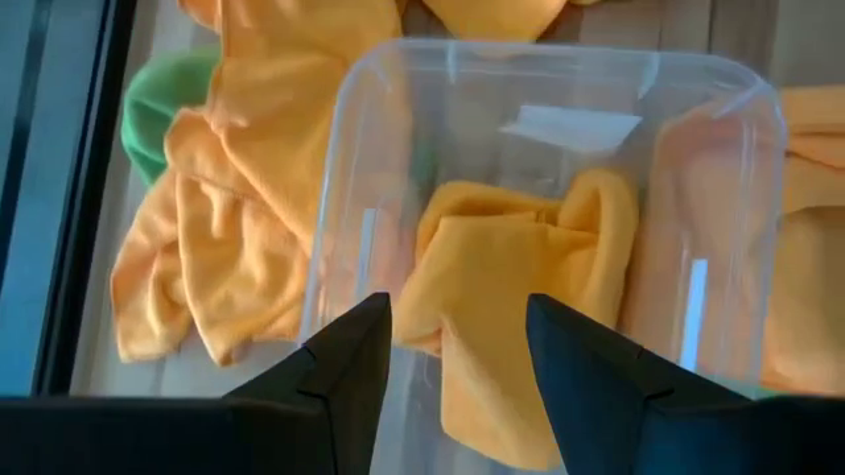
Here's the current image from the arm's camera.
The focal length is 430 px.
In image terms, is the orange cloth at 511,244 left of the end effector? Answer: no
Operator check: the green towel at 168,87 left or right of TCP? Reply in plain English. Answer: I'd say left.
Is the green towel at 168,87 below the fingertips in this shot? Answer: No.
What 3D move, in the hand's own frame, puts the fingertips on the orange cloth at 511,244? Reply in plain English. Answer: Move 1.6 inches right, 1.4 inches down and 5.8 inches forward.
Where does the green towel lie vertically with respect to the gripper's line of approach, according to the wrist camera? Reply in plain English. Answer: A correction of 2.2 inches up.
